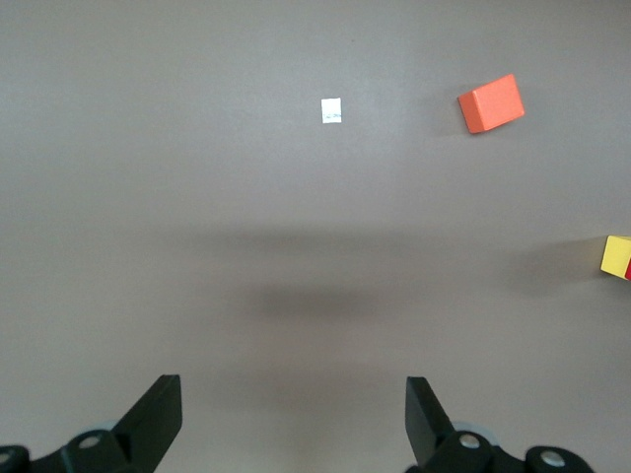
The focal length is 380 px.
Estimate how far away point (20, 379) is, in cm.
56.7
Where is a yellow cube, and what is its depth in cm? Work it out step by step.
Position in the image: (616, 258)
Endpoints: (615, 236), (615, 275)
Size in the image = 275 − 236 = 39 px
True size ≈ 5.2 cm
Distance from the camera = focal length × true size / size in the image = 380 × 5.2 / 39 = 50.7 cm
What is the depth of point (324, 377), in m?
0.56
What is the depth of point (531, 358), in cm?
55.5
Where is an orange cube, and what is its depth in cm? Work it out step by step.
Position in the image: (489, 105)
Endpoints: (483, 84), (500, 124)
Size in the image = √((500 − 483)² + (124 − 84)²) = 43 px
True size ≈ 4.9 cm
Distance from the camera = focal length × true size / size in the image = 380 × 4.9 / 43 = 43.3 cm
